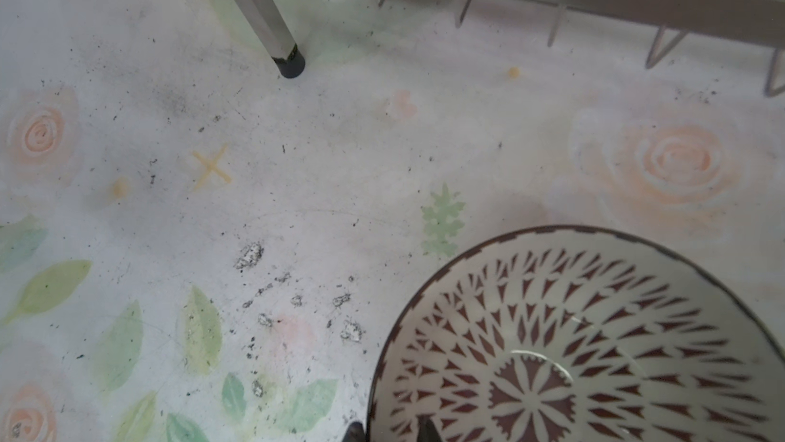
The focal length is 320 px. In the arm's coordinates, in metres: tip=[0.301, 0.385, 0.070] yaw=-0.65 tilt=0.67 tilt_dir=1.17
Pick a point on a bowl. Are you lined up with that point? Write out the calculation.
Bowl: pixel (586, 387)
Where the gripper would land, going straight down: (388, 434)
Offset right in the image: about 0.071 m
Offset up in the image: about 0.007 m
Image right, in the arm's axes = (cos(yaw), sin(yaw)) = (cos(-0.65), sin(-0.65)) = (0.796, -0.605)
Image up, in the arm's axes = (-sin(yaw), cos(yaw)) = (0.605, 0.796)
Move = offset right * image right + offset up * image up = 0.071 * (0.796, -0.605) + 0.007 * (0.605, 0.796) = (0.061, -0.037) m
Goal = tip + move = (0.301, 0.385) + (0.061, -0.037) = (0.362, 0.348) m
Distance to move = sqrt(0.061^2 + (-0.037)^2) = 0.071 m
Lined up (within 0.02 m)? 0.071 >= 0.02, so no
